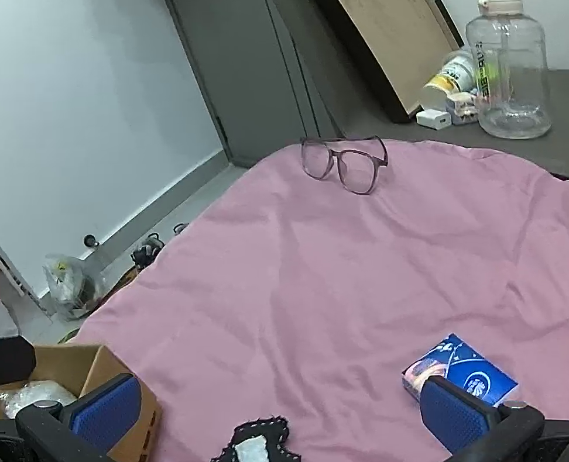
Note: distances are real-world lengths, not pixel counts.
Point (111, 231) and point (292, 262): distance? 118.9 centimetres
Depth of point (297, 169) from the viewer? 58.3 centimetres
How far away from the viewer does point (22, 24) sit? 104.5 centimetres
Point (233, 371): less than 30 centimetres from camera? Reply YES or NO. NO
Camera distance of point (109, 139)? 137.9 centimetres
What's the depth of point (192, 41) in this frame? 147.0 centimetres
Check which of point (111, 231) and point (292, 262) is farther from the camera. point (111, 231)
